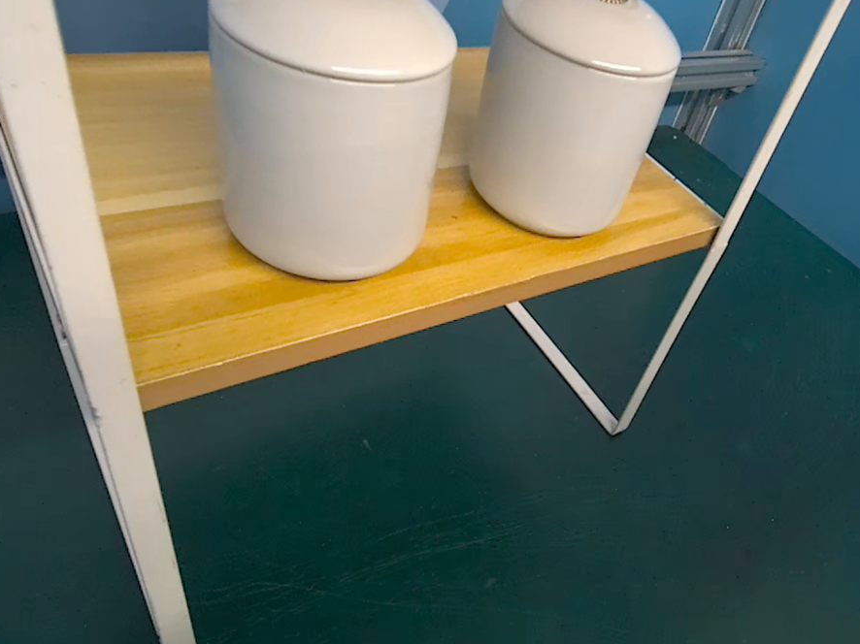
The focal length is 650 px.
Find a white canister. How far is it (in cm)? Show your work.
Location: (329, 42)
Edges: (218, 115), (447, 101)
Size in pixels = √((447 - 218)² + (115 - 101)²) = 229 px
True size ≈ 6.8 cm
Distance from the camera = focal length × true size / size in pixels = 650 × 6.8 / 229 = 19.3 cm
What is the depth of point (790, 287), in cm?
62.4
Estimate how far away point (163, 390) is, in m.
0.191
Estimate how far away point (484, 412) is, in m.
0.419
